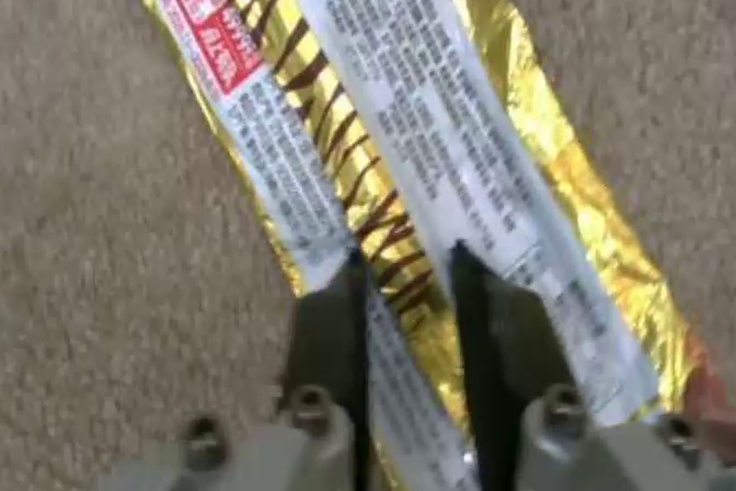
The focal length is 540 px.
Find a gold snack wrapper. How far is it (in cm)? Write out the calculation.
Location: (354, 48)
Endpoints: (291, 281), (574, 136)
Apparent size = sqrt((574 - 291)^2 + (281 - 136)^2) = 318 px
True size ≈ 7.2 cm
Depth = focal length * true size / apparent size = 540 * 7.2 / 318 = 12.2 cm
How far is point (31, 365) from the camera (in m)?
0.135
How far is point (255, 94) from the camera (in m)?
0.128
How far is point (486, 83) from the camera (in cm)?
12.7
